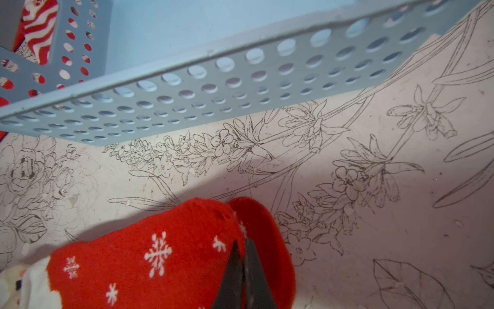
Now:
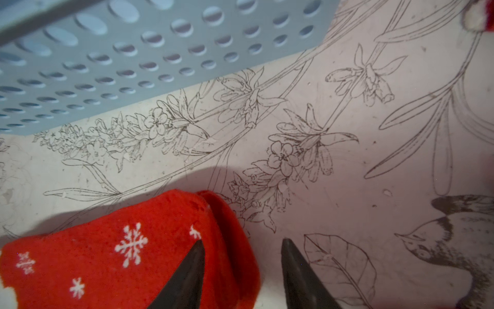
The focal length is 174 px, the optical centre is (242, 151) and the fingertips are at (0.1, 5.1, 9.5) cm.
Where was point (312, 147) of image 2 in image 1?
[377, 174]
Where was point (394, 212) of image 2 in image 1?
[468, 243]
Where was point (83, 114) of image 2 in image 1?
[153, 132]
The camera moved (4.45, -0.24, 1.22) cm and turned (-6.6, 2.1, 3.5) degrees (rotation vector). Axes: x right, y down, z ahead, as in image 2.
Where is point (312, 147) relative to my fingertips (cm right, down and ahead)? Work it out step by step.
Match in image 1: (377, 174)
Lens distortion: small
With the camera's turn undone = (377, 174) rotated by (6.6, -2.1, -3.5) degrees = (367, 146)
Disparity in x = 367 - 312 = 55 px
Pixels from centre = 367 - 242 = 125 px
Depth = (focal length × move right - pixels from centre × move ahead) / disparity = (174 × 4.45 - 125 × 1.22) / 55 = (774.3 - 152.5) / 55 = 621.8 / 55 = 11.3 cm
Right of the camera = (x - centre x) × depth / focal length = (312 - 242) × 11.3 / 174 = 4.5 cm
Down from the camera = (y - centre y) × depth / focal length = (147 - 151) × 11.3 / 174 = -0.3 cm
From the fingertips = (right, down, depth) - fingertips = (4.5, -0.3, 11.3) - (0.1, 5.1, 9.5) = (4.4, -5.4, 1.8) cm
Between the fingers? no
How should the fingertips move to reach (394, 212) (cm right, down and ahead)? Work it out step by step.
Match in image 1: (468, 243)
Lens distortion: small
With the camera's turn undone = (468, 243) rotated by (6.6, -2.1, -3.5) degrees = (446, 203)
Disparity in x = 446 - 394 = 52 px
Pixels from centre = 446 - 242 = 204 px
Depth = (focal length × move right - pixels from centre × move ahead) / disparity = (174 × 4.45 - 204 × 1.22) / 52 = (774.3 - 248.88) / 52 = 525.42 / 52 = 10.1 cm
Right of the camera ≈ 8.9 cm
Down from the camera ≈ 3.3 cm
From the fingertips = (right, down, depth) - fingertips = (8.9, 3.3, 10.1) - (0.1, 5.1, 9.5) = (8.8, -1.8, 0.6) cm
Between the fingers? no
